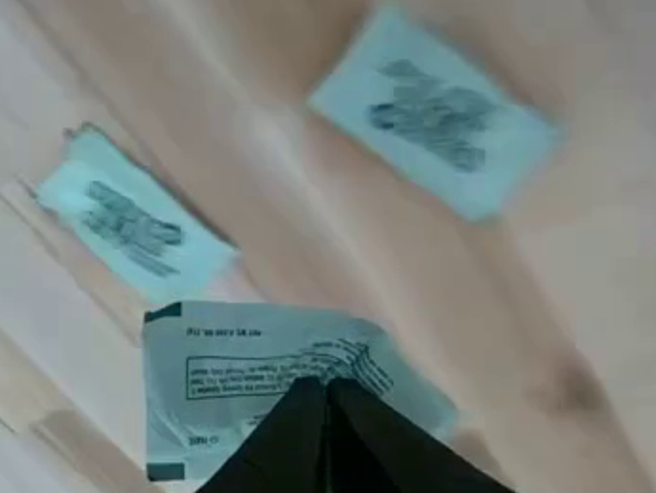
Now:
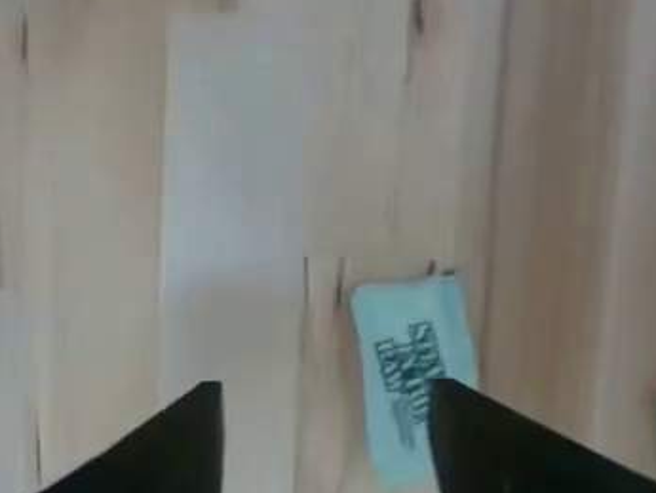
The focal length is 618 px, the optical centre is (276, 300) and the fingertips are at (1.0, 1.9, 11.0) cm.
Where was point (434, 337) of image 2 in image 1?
[112, 187]
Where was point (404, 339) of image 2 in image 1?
[91, 203]
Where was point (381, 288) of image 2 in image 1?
[52, 178]
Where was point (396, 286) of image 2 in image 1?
[60, 169]
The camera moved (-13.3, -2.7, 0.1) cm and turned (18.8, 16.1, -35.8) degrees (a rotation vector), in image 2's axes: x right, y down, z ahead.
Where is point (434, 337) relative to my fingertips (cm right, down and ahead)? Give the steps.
Same point in image 1: (112, 187)
Lens distortion: small
Corrected for the turn = (112, 187) rotated by (-18.8, -16.1, 35.8) degrees = (-29, 242)
Parallax in x = -29 - 434 = -463 px
Pixels from centre = -29 - 276 = -305 px
Depth = (focal length * move right - pixels from centre * move ahead) / parallax = (618 * (-13.3) - (-305) * 0.1) / (-463) = (-8219.4 - (-30.5)) / (-463) = -8188.9 / (-463) = 17.7 cm
Right of the camera = (x - centre x) * depth / focal length = (434 - 276) * 17.7 / 618 = 4.5 cm
Down from the camera = (y - centre y) * depth / focal length = (337 - 300) * 17.7 / 618 = 1.1 cm
Offset = (right, down, depth) - fingertips = (4.5, 1.1, 17.7) - (1.0, 1.9, 11.0) = (3.5, -0.8, 6.7) cm
Between the fingers? no
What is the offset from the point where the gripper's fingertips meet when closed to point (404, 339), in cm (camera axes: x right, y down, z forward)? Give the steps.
Same point in image 1: (91, 203)
Lens distortion: small
Corrected for the turn = (91, 203) rotated by (-18.8, -16.1, 35.8) degrees = (-60, 241)
Parallax in x = -60 - 404 = -464 px
Pixels from centre = -60 - 276 = -336 px
Depth = (focal length * move right - pixels from centre * move ahead) / parallax = (618 * (-13.3) - (-336) * 0.1) / (-464) = (-8219.4 - (-33.6)) / (-464) = -8185.8 / (-464) = 17.6 cm
Right of the camera = (x - centre x) * depth / focal length = (404 - 276) * 17.6 / 618 = 3.6 cm
Down from the camera = (y - centre y) * depth / focal length = (339 - 300) * 17.6 / 618 = 1.1 cm
Offset = (right, down, depth) - fingertips = (3.6, 1.1, 17.6) - (1.0, 1.9, 11.0) = (2.6, -0.8, 6.6) cm
Between the fingers? no
